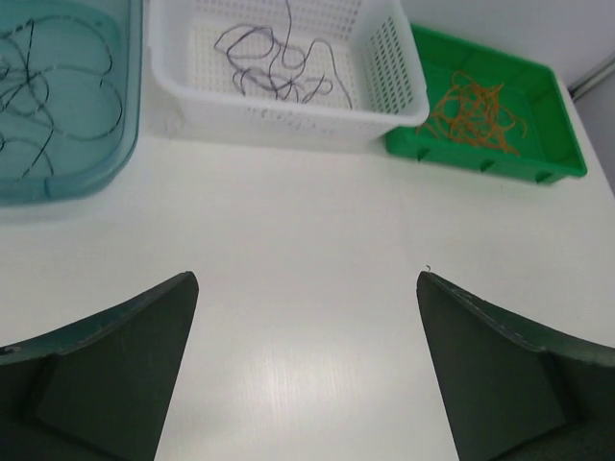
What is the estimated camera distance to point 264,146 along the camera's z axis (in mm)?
523

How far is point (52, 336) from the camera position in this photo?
0.085 meters

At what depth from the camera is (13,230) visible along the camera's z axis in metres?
0.390

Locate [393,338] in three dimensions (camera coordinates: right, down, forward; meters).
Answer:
(0.106, 0.130, 0.480)

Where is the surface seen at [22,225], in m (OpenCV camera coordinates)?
(-0.304, -0.012, 0.394)

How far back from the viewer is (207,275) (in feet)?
1.428

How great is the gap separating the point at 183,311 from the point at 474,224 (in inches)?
21.85

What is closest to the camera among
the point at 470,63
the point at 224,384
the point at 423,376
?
the point at 224,384

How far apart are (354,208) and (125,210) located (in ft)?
0.962

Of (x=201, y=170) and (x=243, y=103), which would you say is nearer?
(x=243, y=103)

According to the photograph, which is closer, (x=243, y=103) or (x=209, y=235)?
(x=243, y=103)

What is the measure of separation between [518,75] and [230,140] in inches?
23.43

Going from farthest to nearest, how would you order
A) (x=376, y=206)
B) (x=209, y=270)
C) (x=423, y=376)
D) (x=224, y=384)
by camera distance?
(x=376, y=206) > (x=423, y=376) > (x=209, y=270) > (x=224, y=384)

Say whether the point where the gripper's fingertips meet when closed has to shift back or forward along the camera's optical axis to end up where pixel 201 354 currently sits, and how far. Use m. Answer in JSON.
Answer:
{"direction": "forward", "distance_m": 0.253}

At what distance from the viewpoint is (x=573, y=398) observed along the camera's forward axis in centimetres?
6.1

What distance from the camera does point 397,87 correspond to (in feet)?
1.793

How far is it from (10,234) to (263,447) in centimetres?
34.4

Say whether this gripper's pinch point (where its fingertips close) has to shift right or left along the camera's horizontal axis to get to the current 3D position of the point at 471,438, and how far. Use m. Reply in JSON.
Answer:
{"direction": "right", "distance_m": 0.046}

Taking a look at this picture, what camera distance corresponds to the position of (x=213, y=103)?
0.406m

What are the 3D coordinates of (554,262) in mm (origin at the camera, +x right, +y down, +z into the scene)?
(408, 44, 622)

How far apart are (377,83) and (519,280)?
37.9 cm

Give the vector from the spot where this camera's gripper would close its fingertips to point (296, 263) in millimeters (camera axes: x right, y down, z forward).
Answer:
(-15, 17, 326)

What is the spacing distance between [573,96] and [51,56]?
1031 millimetres

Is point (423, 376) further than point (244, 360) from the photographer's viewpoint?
Yes

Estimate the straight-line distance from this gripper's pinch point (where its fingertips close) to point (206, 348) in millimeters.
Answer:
298

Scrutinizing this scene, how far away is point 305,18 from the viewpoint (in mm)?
593

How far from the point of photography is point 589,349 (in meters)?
0.076
